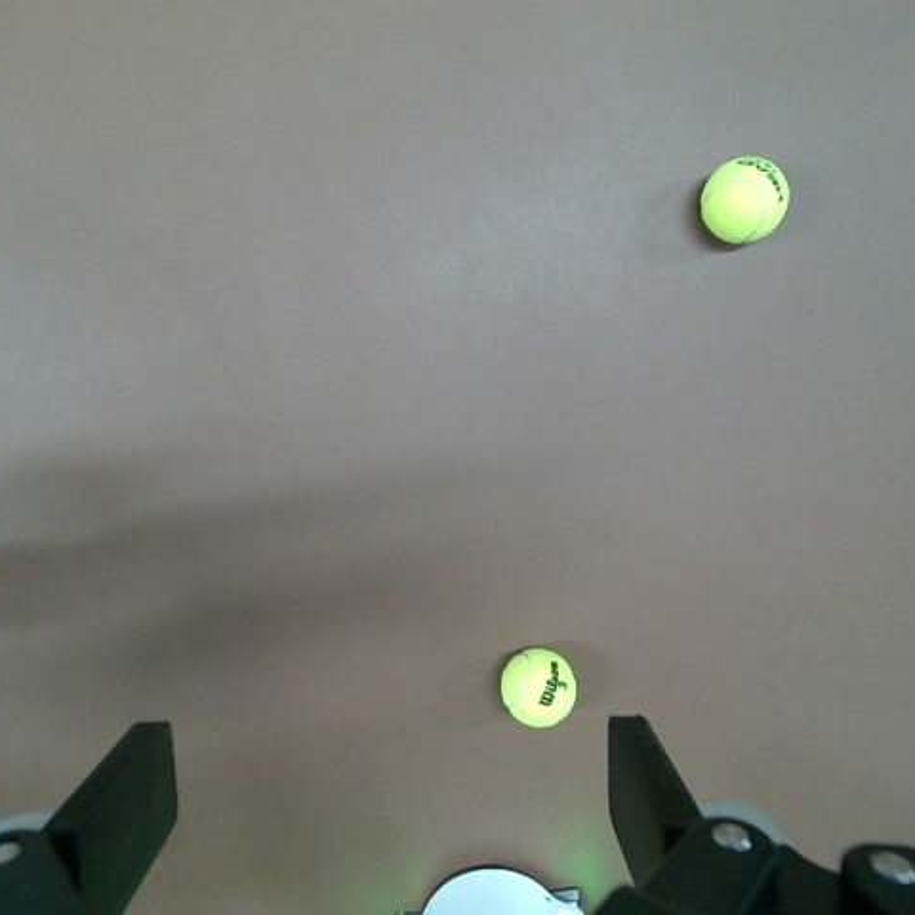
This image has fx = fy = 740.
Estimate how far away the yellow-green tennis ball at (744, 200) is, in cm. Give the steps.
Real span ~ 6.5 cm
Opposite edges: (700, 200), (788, 200)
Span in pixels = 788 - 700 = 88 px
Distance = focal length * real span / span in pixels = 740 * 6.5 / 88 = 54.7 cm
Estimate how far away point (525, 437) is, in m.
0.660
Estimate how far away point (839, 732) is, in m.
0.702
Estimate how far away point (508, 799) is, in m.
0.722
